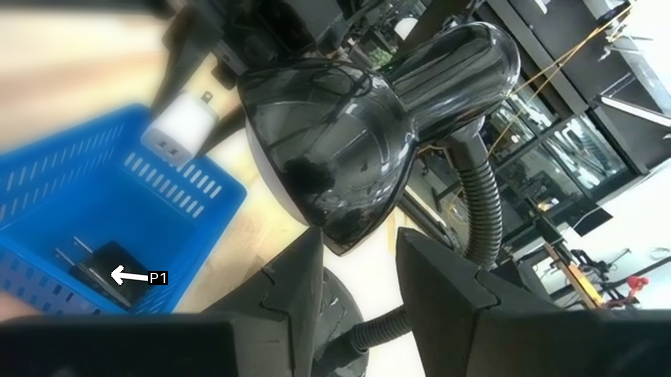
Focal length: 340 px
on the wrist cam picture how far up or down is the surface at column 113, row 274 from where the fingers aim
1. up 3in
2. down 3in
2.
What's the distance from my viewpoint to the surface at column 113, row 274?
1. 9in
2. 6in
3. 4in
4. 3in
1.
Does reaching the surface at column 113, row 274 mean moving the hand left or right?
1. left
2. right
1.
